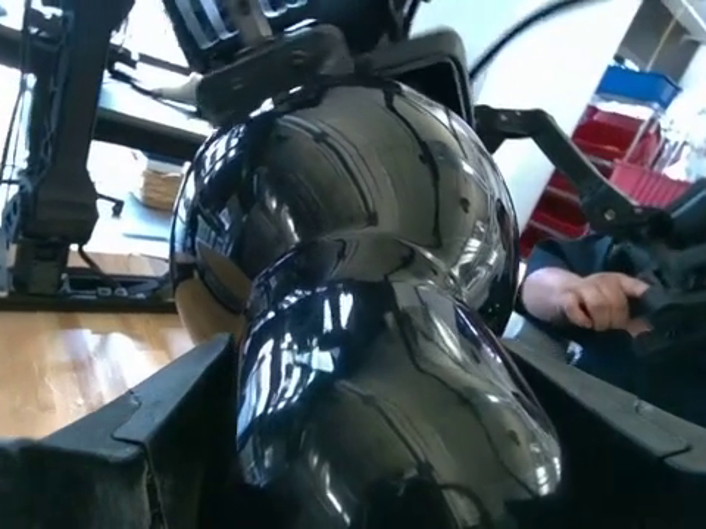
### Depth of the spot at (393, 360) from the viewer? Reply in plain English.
The camera sees the spot at (393, 360) at a depth of 7.0 cm.

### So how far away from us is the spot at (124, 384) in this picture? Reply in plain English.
Relative to the camera, the spot at (124, 384) sits at a depth of 46.8 cm.

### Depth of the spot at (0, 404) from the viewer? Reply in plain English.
The spot at (0, 404) has a depth from the camera of 38.5 cm.

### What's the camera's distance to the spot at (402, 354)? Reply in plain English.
The distance between the camera and the spot at (402, 354) comes out to 7.0 cm.

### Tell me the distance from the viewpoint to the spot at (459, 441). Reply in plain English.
The distance between the lens and the spot at (459, 441) is 6.3 cm.

